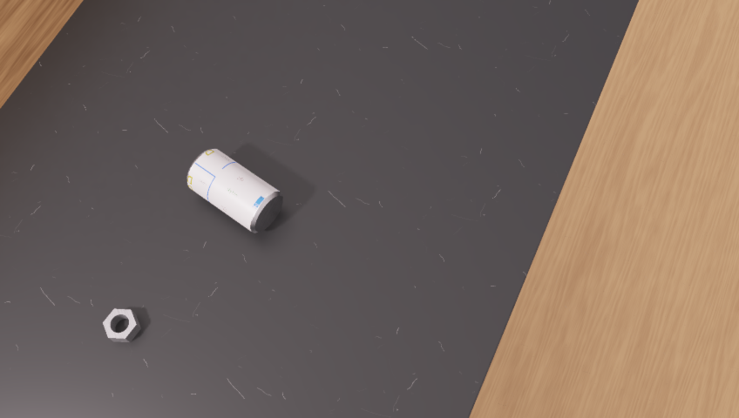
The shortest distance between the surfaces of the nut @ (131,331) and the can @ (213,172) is 0.175 m.
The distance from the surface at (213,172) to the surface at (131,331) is 0.232 m.
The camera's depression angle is 66 degrees.
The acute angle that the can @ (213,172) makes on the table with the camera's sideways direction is 36 degrees.
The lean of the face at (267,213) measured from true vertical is 0 degrees.
